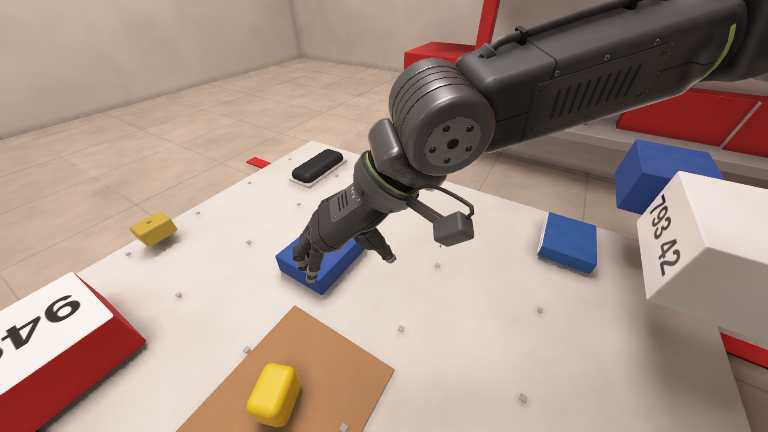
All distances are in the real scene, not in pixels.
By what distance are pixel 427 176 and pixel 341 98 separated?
6.020 feet

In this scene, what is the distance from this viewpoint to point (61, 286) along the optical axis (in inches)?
22.74

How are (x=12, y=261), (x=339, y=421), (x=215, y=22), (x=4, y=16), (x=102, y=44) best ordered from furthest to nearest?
1. (x=215, y=22)
2. (x=102, y=44)
3. (x=4, y=16)
4. (x=12, y=261)
5. (x=339, y=421)

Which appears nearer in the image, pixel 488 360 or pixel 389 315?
pixel 488 360

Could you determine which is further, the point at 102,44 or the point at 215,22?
the point at 215,22

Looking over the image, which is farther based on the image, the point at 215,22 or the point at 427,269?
the point at 215,22

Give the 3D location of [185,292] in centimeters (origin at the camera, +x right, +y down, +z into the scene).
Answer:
(-50.5, 19.5, 69.4)

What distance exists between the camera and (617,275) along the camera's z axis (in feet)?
2.38

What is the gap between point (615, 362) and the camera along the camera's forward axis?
0.56 meters

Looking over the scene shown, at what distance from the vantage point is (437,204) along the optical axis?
95.5 cm

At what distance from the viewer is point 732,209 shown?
41.6cm

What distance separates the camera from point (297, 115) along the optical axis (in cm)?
163.5

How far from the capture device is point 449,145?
194mm

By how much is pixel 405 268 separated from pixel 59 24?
2.24 metres

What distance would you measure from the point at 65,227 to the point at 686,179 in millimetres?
1651

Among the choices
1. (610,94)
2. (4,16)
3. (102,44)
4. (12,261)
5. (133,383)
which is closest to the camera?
(610,94)

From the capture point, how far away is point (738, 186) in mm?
461

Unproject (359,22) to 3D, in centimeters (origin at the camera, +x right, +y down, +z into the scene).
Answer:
(-20.7, -163.1, 229.9)

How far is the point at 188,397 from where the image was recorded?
520 millimetres

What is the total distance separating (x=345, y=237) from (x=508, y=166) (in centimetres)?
110.9

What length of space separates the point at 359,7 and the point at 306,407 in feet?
8.81

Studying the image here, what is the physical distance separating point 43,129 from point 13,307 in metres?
1.63

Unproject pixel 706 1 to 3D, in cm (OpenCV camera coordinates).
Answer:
(20.8, -13.8, 17.6)
